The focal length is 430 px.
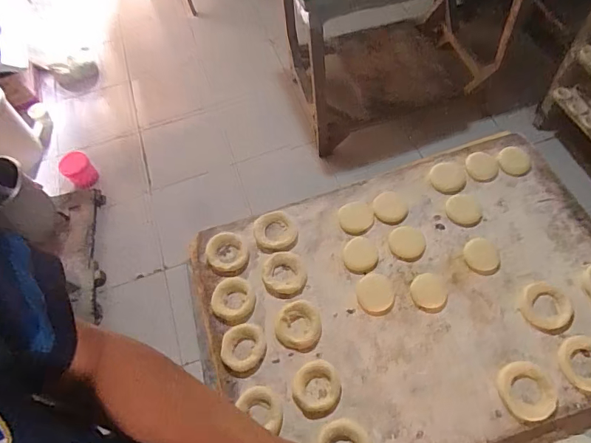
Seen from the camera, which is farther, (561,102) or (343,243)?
(561,102)

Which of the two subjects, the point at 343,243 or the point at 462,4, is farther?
the point at 462,4

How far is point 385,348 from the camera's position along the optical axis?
583 mm

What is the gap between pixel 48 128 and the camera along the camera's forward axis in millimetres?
2088

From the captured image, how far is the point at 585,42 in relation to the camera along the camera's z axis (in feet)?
5.24

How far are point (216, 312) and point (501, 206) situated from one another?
480 millimetres

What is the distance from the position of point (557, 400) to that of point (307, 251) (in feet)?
1.28

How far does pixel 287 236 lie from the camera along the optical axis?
68.0 centimetres

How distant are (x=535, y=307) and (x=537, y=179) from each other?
23.3cm

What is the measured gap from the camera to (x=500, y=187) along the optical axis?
69.2 centimetres

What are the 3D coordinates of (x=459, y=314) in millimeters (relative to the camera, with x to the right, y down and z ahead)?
(235, 133, 595)

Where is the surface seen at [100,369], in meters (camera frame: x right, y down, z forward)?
(-0.189, 0.144, 0.424)

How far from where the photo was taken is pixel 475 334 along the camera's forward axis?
0.58m

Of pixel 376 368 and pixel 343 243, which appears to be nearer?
pixel 376 368

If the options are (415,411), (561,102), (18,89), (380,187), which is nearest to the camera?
(415,411)

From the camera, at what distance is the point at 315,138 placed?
79.80 inches

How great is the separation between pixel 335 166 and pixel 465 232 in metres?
1.44

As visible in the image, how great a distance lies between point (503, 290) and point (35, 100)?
2.30 meters

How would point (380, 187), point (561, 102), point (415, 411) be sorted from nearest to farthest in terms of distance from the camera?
point (415, 411) → point (380, 187) → point (561, 102)

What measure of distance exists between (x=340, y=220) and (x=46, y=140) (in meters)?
1.87

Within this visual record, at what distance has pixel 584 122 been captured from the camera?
1.65 meters

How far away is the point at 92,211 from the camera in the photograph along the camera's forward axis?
6.262 ft

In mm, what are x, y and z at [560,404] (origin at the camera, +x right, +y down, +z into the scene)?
(334, 232, 520)
